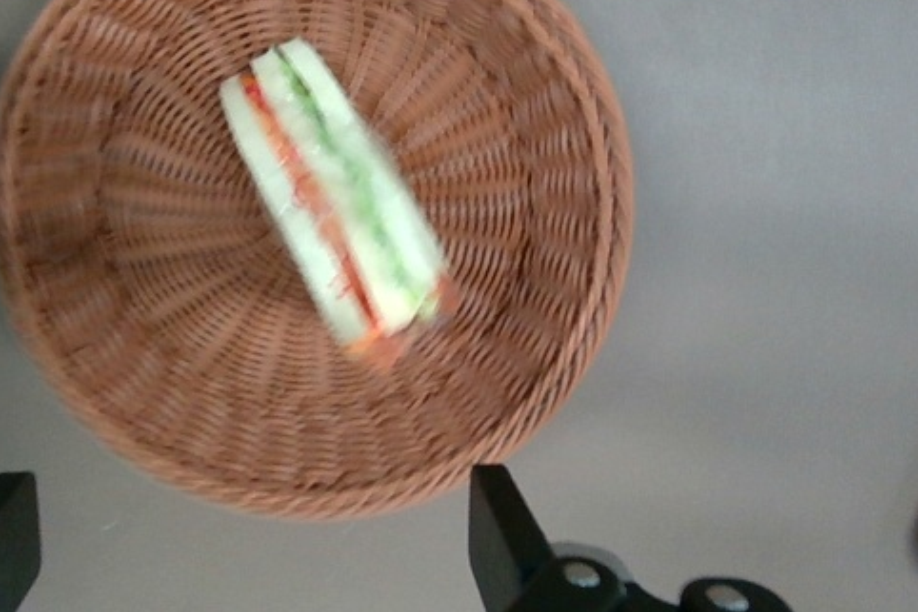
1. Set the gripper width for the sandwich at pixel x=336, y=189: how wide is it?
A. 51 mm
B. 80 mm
A. 51 mm
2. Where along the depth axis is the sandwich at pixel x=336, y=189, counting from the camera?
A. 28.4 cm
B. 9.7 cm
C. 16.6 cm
A. 28.4 cm
